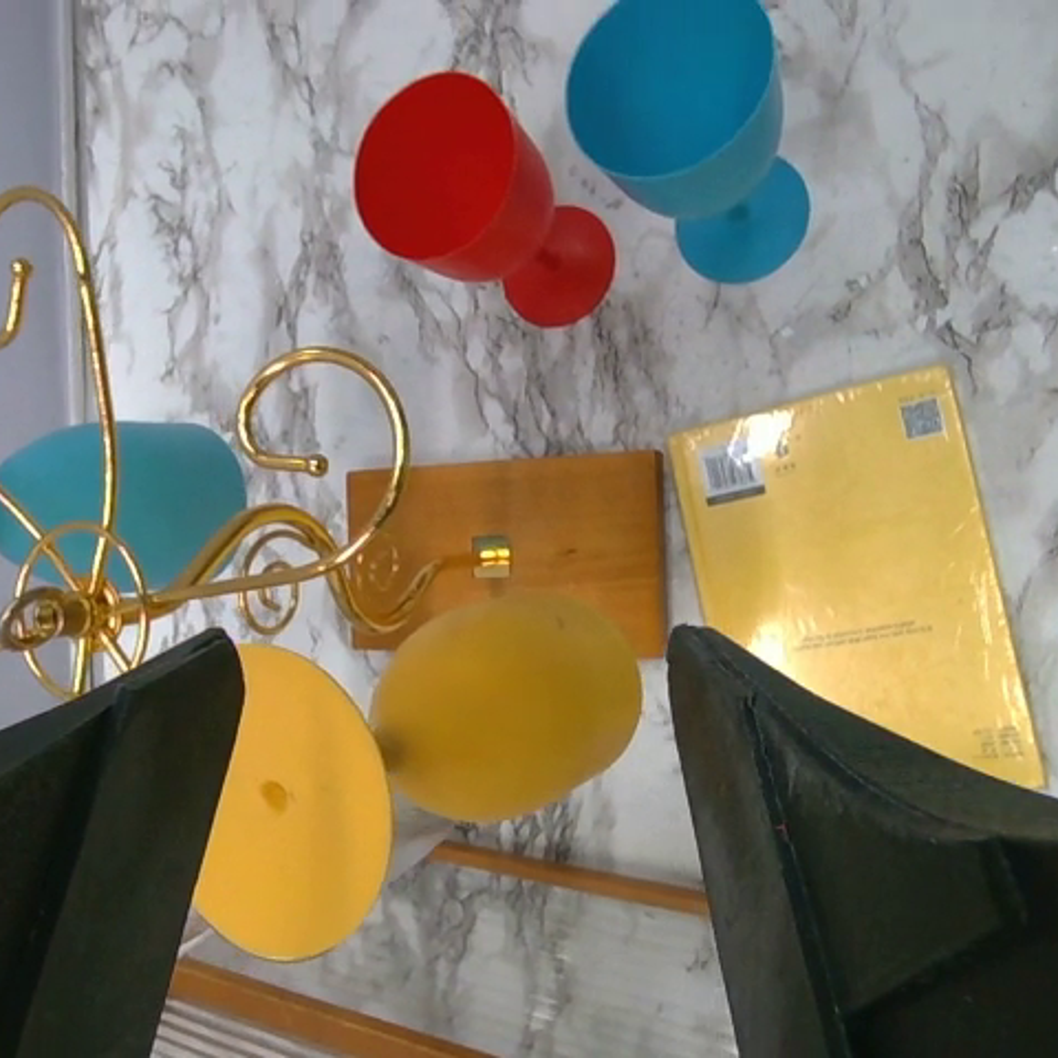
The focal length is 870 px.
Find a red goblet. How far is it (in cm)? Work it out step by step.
Pixel: (455, 197)
Edges: (419, 263), (544, 161)
Span in pixels = √((544 − 419)² + (263 − 161)²) = 161 px
Physical span ≈ 7.4 cm
Depth = focal length × physical span ÷ span in pixels = 870 × 7.4 ÷ 161 = 40.0 cm
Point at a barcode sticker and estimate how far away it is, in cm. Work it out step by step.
Pixel: (730, 474)
Edges: (704, 477), (761, 469)
Span in pixels = √((761 − 704)² + (477 − 469)²) = 58 px
Physical span ≈ 3.1 cm
Depth = focal length × physical span ÷ span in pixels = 870 × 3.1 ÷ 58 = 46.5 cm
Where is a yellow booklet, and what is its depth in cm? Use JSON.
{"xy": [832, 508], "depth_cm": 45.7}
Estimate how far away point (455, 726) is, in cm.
25.6
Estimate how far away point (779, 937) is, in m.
0.096
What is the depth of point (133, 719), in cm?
10.4
